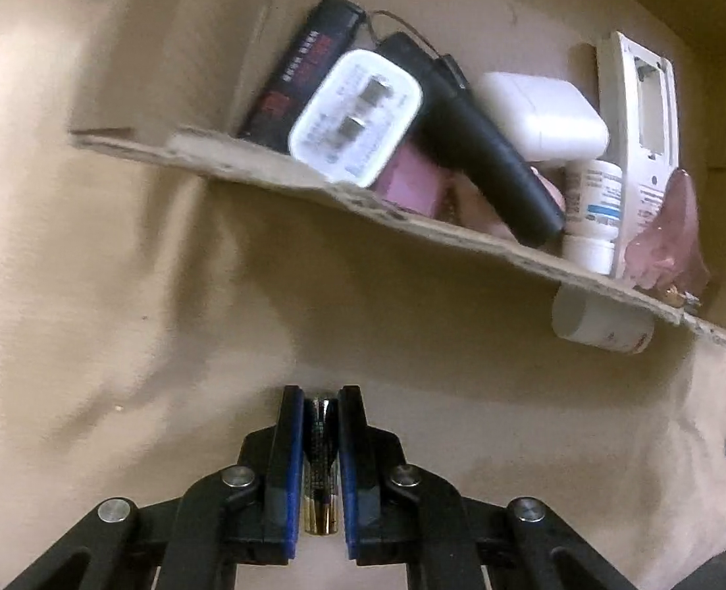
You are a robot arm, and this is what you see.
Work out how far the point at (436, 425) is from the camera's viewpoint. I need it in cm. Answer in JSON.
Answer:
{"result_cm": 14.6}
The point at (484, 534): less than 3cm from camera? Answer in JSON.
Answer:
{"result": false}
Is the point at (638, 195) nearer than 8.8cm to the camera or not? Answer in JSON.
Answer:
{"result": false}
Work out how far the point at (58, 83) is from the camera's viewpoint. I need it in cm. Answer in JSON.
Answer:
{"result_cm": 12.6}
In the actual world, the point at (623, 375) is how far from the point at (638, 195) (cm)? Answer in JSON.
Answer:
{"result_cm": 8.8}
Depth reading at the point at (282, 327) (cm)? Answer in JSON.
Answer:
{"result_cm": 13.8}
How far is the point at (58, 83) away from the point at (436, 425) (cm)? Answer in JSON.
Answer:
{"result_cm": 21.9}
